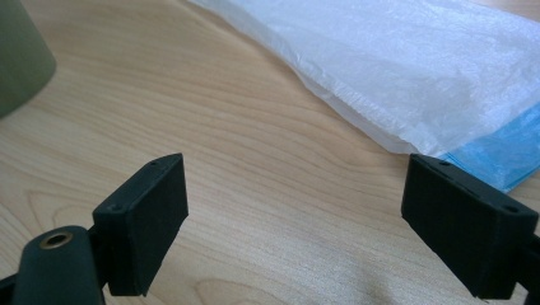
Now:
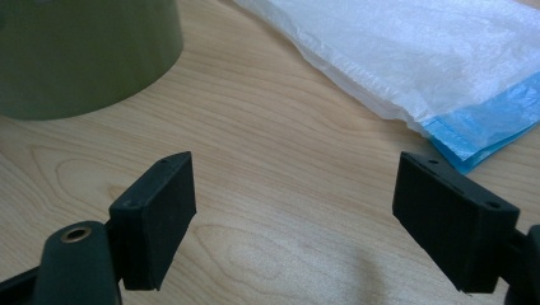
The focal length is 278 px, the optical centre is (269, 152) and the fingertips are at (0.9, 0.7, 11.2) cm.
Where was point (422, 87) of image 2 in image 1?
[430, 118]
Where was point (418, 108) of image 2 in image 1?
[428, 144]
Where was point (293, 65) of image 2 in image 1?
[294, 94]
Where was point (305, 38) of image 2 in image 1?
[306, 66]
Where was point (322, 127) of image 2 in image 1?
[327, 164]
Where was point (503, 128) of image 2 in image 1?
[520, 163]
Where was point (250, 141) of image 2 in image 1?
[251, 182]
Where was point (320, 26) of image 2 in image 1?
[320, 51]
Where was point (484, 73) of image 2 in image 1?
[494, 97]
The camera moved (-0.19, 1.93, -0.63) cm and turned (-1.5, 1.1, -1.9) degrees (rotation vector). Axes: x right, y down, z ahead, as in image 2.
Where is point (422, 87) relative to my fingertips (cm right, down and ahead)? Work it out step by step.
Same point in image 1: (430, 118)
Lens distortion: small
Corrected for the turn = (430, 118) rotated by (1.5, -1.1, 1.9) degrees = (425, 116)
Parallax in y = 116 - 87 = 29 px
Pixels from centre = 116 - 152 = -36 px
Depth = (focal length * move down - pixels from centre * move ahead) / parallax = (278 * 1.93 - (-36) * (-0.63)) / 29 = (536.54 - 22.68) / 29 = 513.86 / 29 = 17.7 cm
Right of the camera = (x - centre x) * depth / focal length = (422 - 269) * 17.7 / 278 = 9.7 cm
Down from the camera = (y - centre y) * depth / focal length = (87 - 152) * 17.7 / 278 = -4.1 cm
From the fingertips = (right, down, depth) - fingertips = (9.7, -4.1, 17.7) - (0.9, 0.7, 11.2) = (8.8, -4.8, 6.5) cm
Would closing now pinch that exact spot? no
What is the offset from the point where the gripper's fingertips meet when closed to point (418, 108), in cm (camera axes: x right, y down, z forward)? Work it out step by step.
Same point in image 1: (428, 144)
Lens distortion: small
Corrected for the turn = (428, 144) rotated by (1.5, -1.1, 1.9) degrees = (421, 142)
Parallax in y = 142 - 108 = 34 px
Pixels from centre = 142 - 152 = -10 px
Depth = (focal length * move down - pixels from centre * move ahead) / parallax = (278 * 1.93 - (-10) * (-0.63)) / 34 = (536.54 - 6.3) / 34 = 530.24 / 34 = 15.6 cm
Right of the camera = (x - centre x) * depth / focal length = (418 - 269) * 15.6 / 278 = 8.4 cm
Down from the camera = (y - centre y) * depth / focal length = (108 - 152) * 15.6 / 278 = -2.5 cm
From the fingertips = (right, down, depth) - fingertips = (8.4, -2.5, 15.6) - (0.9, 0.7, 11.2) = (7.5, -3.2, 4.4) cm
Would closing now pinch that exact spot? no
